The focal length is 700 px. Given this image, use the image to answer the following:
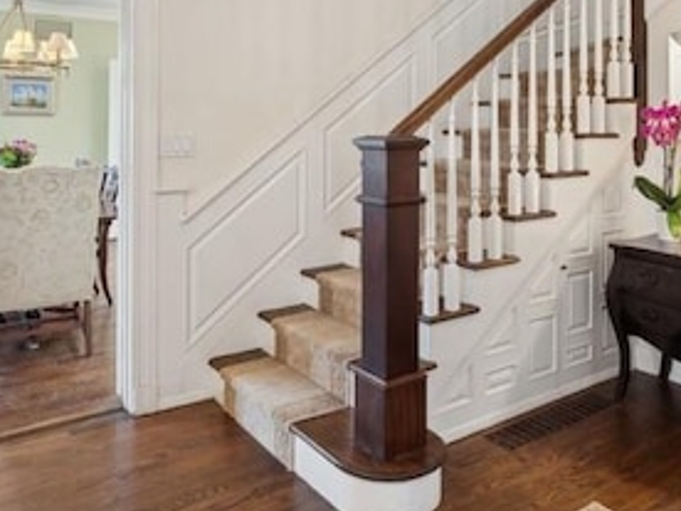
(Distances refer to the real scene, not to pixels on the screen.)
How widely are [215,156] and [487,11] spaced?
6.99 ft

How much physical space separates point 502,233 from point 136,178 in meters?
1.67

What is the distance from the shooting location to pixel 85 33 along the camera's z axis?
8.07m

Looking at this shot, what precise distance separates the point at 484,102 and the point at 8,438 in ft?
10.0

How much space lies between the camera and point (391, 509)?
245 centimetres

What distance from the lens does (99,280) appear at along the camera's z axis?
529cm

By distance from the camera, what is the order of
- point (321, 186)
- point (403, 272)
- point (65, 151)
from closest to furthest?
point (403, 272) < point (321, 186) < point (65, 151)

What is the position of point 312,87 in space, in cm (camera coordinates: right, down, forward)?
(-14, -91, 370)

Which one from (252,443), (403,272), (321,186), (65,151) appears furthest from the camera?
(65,151)

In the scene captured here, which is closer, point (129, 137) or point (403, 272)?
point (403, 272)

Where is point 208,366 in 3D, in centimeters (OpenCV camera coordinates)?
(-63, 52, 354)

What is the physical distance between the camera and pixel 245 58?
3458 mm

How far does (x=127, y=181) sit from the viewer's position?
10.7ft

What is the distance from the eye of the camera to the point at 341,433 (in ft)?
8.98

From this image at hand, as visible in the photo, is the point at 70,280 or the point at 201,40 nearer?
the point at 201,40

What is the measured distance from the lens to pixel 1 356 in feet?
14.1

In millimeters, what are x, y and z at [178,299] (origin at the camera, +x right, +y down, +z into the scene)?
(-748, 192, 3405)

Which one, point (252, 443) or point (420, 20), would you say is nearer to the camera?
point (252, 443)

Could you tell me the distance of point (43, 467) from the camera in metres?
2.95

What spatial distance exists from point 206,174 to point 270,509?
158 cm

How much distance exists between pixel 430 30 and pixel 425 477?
2700 mm

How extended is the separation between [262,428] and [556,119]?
204cm

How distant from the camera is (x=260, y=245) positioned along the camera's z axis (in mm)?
3624
